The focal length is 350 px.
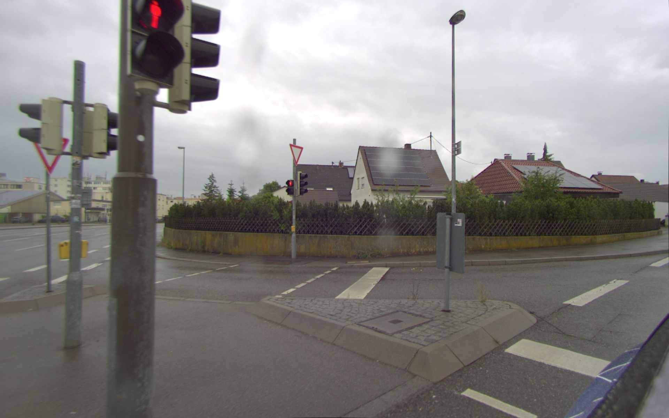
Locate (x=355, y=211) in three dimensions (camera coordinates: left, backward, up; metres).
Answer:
(-0.92, -12.68, -0.25)

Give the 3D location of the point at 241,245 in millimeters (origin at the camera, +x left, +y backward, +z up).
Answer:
(3622, -14095, -1589)

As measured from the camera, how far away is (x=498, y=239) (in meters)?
12.5

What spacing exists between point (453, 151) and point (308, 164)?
47424mm

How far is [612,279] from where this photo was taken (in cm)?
722

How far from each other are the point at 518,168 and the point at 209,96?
86.4 ft

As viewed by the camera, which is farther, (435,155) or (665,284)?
(435,155)

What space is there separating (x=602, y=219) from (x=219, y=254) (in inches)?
635

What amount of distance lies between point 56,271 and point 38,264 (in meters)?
2.39

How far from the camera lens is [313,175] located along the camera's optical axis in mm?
56710

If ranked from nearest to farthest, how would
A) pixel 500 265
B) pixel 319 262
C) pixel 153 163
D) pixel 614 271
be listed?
pixel 153 163 < pixel 614 271 < pixel 500 265 < pixel 319 262

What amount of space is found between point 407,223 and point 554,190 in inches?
421

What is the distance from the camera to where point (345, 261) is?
37.3ft

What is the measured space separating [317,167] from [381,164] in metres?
22.9

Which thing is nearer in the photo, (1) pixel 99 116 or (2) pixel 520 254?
(1) pixel 99 116

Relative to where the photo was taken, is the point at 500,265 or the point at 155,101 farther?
the point at 500,265

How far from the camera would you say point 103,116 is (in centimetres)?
411

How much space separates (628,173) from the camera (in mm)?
67518

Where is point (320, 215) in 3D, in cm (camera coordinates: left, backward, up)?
(39, -1316, -38)

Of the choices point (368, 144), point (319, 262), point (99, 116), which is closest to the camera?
point (99, 116)

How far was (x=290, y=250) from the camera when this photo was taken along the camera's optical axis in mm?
13287

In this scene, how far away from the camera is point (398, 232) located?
12837mm

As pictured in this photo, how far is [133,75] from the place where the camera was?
2.13 metres
